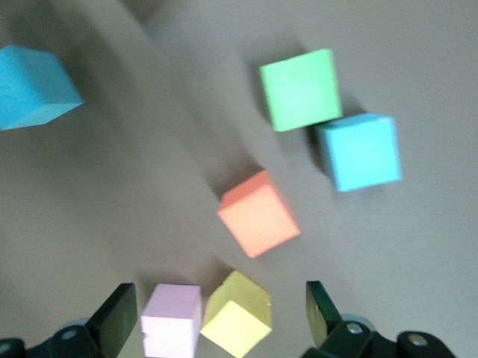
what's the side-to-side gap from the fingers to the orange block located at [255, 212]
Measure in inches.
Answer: right 1.0
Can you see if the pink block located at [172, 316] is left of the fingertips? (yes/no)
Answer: yes
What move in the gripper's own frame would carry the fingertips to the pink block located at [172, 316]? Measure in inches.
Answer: left 2.6, down 4.5 and forward 6.1
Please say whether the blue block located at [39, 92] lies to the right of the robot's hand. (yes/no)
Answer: no
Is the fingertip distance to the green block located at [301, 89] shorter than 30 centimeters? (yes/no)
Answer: yes
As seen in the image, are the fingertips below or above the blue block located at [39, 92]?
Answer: below
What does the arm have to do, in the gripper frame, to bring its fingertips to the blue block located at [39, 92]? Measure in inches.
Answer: left 7.1, up 5.1 and forward 5.0
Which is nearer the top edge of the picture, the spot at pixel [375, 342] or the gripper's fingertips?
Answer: the gripper's fingertips
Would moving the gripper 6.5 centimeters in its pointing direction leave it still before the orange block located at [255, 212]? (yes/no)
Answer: yes
